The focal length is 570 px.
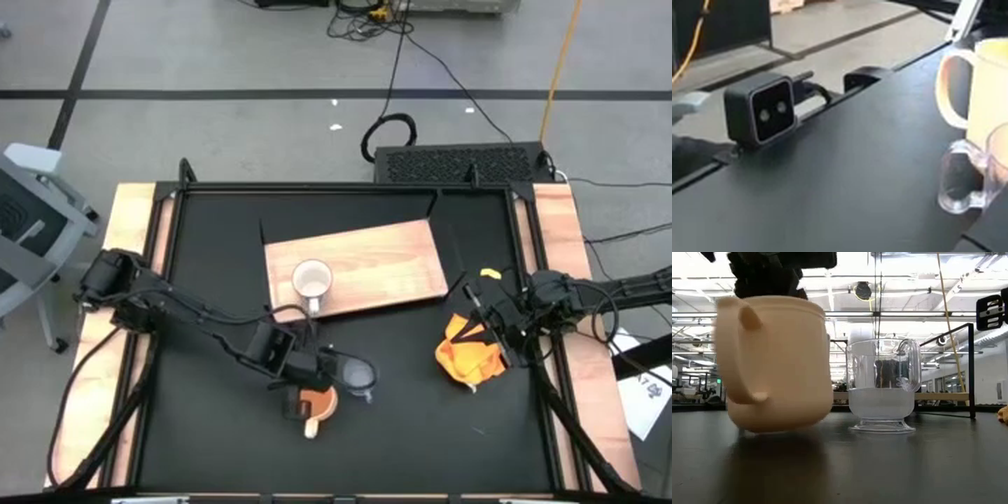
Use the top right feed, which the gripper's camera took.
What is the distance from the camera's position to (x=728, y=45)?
279.1cm

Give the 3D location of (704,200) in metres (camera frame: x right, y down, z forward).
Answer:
(-0.084, 0.048, 0.404)

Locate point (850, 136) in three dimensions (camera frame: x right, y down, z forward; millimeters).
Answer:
(10, 8, 473)

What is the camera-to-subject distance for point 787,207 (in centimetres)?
39.3

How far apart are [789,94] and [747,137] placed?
0.05m

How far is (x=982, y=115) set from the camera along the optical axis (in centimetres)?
35.5

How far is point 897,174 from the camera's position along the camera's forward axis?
0.42 metres

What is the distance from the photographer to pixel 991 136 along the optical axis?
0.987 ft

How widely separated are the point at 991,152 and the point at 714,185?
205 mm

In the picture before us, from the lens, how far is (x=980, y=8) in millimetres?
742

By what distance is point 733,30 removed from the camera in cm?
279.1

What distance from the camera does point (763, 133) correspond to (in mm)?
457

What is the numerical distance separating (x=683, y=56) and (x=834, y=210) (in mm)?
2364

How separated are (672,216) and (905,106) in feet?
0.72

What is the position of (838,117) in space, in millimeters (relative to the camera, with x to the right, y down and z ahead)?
(1, -8, 505)

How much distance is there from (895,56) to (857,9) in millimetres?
846

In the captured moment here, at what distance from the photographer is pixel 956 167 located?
31.2cm
